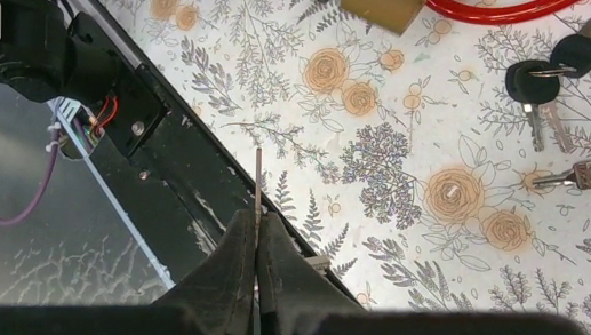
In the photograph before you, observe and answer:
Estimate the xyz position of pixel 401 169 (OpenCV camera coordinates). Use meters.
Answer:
(0.080, 0.002, 0.383)

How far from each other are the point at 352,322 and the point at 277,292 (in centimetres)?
5.4

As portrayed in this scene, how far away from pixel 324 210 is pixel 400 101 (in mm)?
106

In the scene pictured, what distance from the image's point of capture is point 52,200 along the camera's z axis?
563 mm

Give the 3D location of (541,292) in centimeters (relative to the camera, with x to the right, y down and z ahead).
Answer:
(15.9, 8.1, 33.2)

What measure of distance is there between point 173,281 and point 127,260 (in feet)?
0.211

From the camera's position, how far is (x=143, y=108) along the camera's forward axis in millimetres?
506

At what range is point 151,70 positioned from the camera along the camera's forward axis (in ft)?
1.702

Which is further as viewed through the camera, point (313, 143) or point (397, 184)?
point (313, 143)

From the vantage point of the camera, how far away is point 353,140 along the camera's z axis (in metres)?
0.404

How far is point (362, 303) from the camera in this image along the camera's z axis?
0.383 metres

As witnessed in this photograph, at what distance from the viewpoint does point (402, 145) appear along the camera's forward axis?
0.385 metres

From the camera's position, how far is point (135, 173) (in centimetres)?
50.4

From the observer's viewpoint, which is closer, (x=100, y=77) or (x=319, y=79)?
(x=319, y=79)

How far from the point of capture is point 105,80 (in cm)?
51.3

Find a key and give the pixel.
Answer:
[257,181]

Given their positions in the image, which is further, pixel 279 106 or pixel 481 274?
pixel 279 106

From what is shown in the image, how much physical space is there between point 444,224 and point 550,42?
0.473ft
